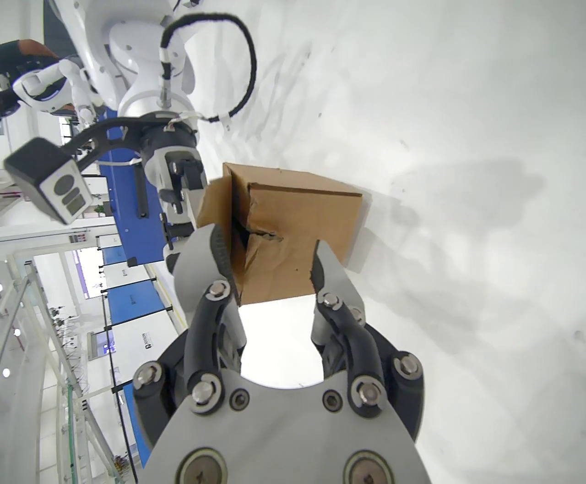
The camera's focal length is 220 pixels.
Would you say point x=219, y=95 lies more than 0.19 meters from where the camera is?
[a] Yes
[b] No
a
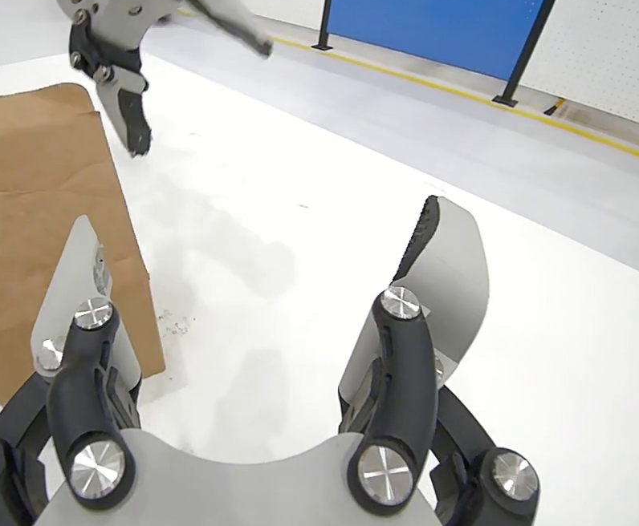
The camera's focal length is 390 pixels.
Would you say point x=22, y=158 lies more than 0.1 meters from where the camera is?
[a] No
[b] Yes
b
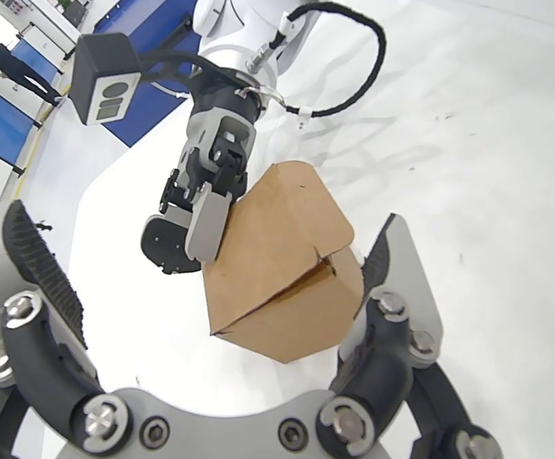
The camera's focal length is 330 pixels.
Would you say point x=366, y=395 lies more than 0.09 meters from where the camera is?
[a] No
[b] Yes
a
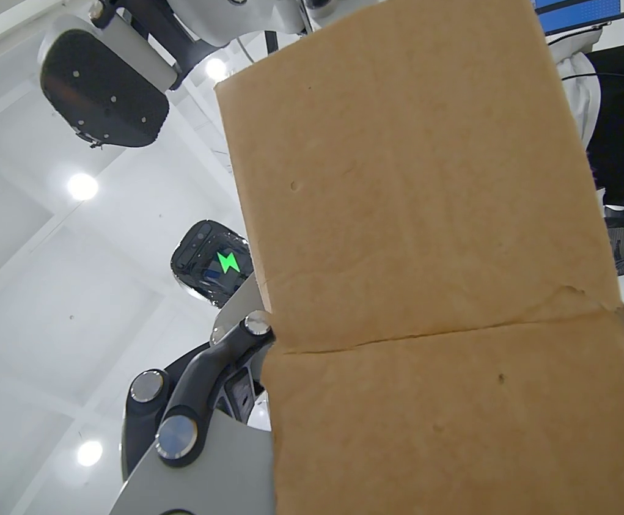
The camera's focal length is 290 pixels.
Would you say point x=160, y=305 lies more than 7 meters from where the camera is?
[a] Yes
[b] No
b
